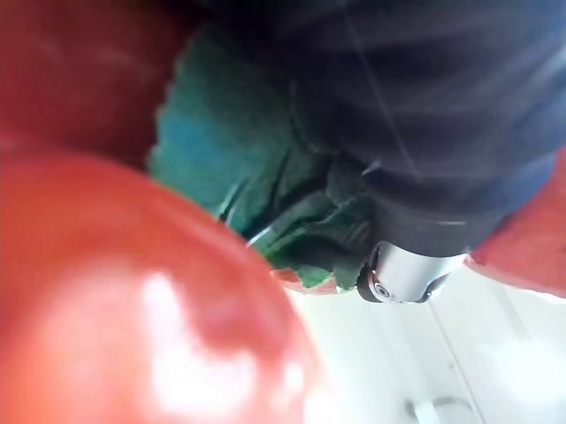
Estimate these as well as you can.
The 3D distance between the spot at <337, 39> and the carrot at <133, 292> comes to 10 centimeters.
Going straight from the spot at <219, 330> to the spot at <228, 71> covers 10 centimeters.
The distance between the lens and the carrot at <133, 292> is 10 centimeters.
The spot at <425, 138> is at a depth of 9 centimeters.
